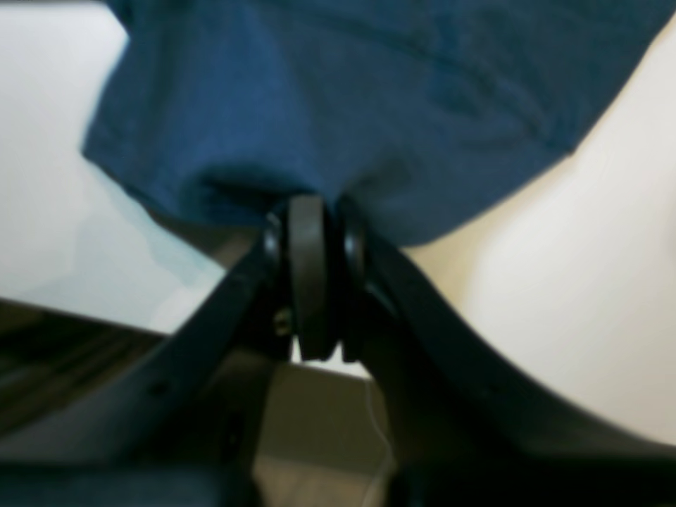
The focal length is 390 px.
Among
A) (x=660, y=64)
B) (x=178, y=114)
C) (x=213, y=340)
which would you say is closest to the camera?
(x=213, y=340)

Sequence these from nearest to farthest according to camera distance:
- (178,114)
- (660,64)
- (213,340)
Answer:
(213,340) < (178,114) < (660,64)

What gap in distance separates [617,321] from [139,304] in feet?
0.770

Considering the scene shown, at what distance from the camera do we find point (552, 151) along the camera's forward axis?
183 millimetres

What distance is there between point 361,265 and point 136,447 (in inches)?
2.29

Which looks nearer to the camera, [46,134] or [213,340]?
[213,340]

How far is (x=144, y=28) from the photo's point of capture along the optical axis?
6.26 inches

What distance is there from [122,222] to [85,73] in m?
0.064

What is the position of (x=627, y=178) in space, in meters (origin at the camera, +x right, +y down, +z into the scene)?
(0.148, -0.038, 0.200)

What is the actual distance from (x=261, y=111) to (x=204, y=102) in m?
0.024

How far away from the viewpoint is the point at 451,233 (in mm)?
187

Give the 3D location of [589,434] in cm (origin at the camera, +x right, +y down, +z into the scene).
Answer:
(3.2, 2.3, 5.0)

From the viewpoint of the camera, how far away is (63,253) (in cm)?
16.1

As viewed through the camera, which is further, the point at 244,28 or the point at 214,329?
the point at 244,28

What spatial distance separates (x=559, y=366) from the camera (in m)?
0.199

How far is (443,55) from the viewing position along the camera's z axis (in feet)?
0.565

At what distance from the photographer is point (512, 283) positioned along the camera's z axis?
0.634ft

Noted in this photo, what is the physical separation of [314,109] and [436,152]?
5.7cm

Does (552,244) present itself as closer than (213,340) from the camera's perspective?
No

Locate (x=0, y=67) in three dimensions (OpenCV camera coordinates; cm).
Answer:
(-14.0, -7.7, 15.4)

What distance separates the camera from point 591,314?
20.0cm

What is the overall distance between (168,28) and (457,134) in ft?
0.428

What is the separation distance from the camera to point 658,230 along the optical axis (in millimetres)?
204
